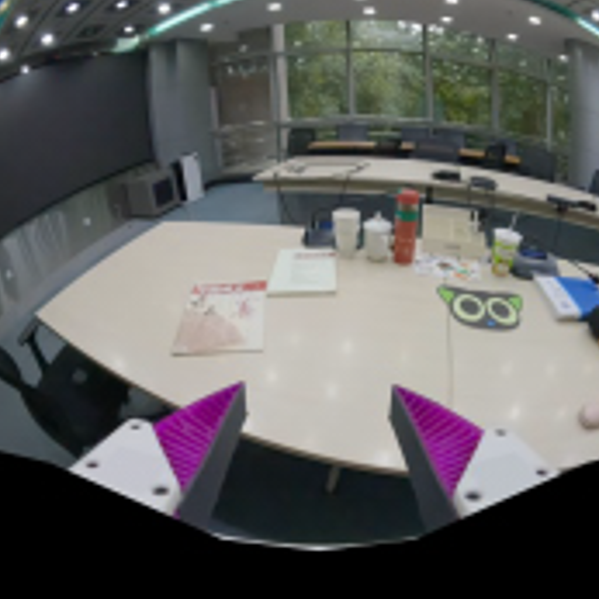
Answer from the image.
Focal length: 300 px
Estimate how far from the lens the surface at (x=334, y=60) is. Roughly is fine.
398 cm
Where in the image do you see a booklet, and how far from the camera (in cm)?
(x=223, y=316), 73 cm
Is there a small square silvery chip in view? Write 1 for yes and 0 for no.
0
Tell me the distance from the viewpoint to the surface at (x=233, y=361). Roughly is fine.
60 cm
